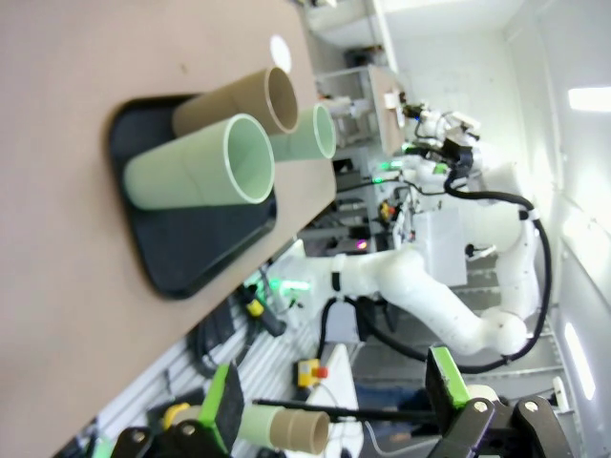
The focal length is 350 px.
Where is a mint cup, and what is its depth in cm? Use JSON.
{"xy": [220, 164], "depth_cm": 29.1}
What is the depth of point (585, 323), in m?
2.684
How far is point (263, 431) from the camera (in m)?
0.580
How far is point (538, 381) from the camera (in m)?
2.727
